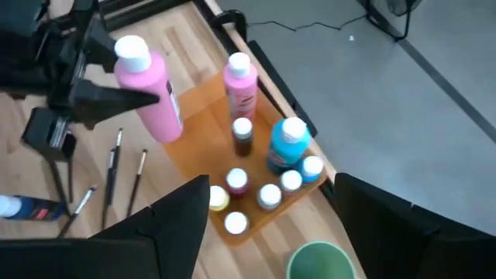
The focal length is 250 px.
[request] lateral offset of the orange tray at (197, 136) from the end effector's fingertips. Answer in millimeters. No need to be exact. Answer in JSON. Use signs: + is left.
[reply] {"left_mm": 115}
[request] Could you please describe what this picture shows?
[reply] A robot gripper, seen from above, is at a wooden table with bottles and small white-capped containers on an orange-brown tray, along with some brushes or pens and a green round object nearby.
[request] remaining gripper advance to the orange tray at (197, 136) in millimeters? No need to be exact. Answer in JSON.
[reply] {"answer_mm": 344}
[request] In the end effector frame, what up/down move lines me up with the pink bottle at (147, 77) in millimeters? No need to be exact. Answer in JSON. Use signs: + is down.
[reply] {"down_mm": -26}
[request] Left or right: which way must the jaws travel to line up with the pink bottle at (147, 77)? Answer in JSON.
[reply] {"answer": "left"}
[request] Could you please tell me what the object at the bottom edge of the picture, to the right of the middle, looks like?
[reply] It is a round, green object that looks like a cup or a lid.
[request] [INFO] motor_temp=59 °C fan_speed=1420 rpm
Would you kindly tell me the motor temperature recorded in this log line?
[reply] The recorded motor temperature is 59 °C.
